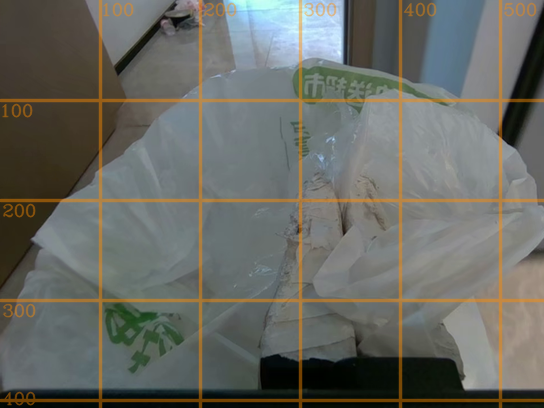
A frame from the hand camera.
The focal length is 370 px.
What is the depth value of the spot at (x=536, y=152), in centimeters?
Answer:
Looking through the camera, the spot at (x=536, y=152) is about 68 centimetres away.
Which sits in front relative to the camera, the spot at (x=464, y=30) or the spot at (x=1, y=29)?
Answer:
Depth-wise, of the spot at (x=464, y=30) and the spot at (x=1, y=29), the nearer is the spot at (x=464, y=30).
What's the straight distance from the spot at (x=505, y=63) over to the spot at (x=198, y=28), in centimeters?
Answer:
The segment joining the spot at (x=505, y=63) and the spot at (x=198, y=28) has a length of 219 centimetres.
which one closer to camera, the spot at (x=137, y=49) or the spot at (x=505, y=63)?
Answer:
Of the spot at (x=505, y=63) and the spot at (x=137, y=49), the one nearer the lens is the spot at (x=505, y=63).
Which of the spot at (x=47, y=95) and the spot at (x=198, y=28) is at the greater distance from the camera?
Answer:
Given the spot at (x=47, y=95) and the spot at (x=198, y=28), the farther one from the lens is the spot at (x=198, y=28).
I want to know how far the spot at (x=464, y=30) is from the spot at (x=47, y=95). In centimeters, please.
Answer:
The spot at (x=47, y=95) lies at a distance from the spot at (x=464, y=30) of about 119 centimetres.
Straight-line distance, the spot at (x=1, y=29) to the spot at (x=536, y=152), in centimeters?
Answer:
The spot at (x=1, y=29) and the spot at (x=536, y=152) are 135 centimetres apart.
